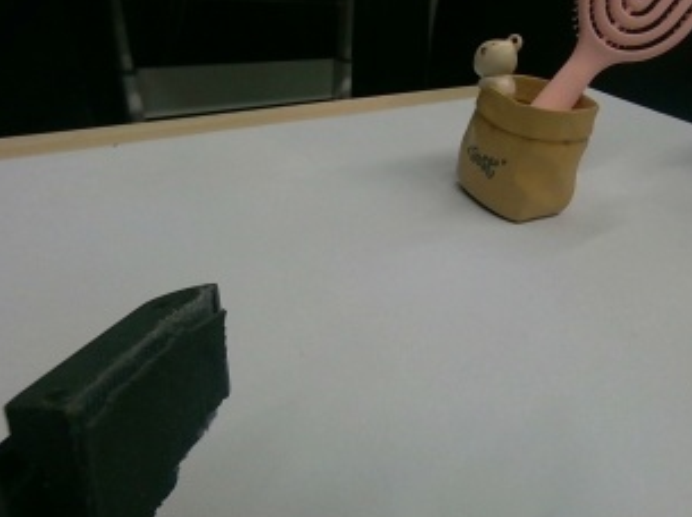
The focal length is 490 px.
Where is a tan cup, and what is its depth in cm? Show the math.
Location: (522, 141)
Edges: (468, 130), (578, 167)
Apparent size = sqrt((578 - 468)^2 + (167 - 130)^2) = 116 px
Actual size: about 7.5 cm
Distance = focal length * actual size / apparent size = 490 * 7.5 / 116 = 31.7 cm
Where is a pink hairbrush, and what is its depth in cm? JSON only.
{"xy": [640, 39], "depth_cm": 28.1}
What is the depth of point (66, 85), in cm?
117.2
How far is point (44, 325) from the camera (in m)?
0.20
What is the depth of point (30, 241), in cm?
24.1
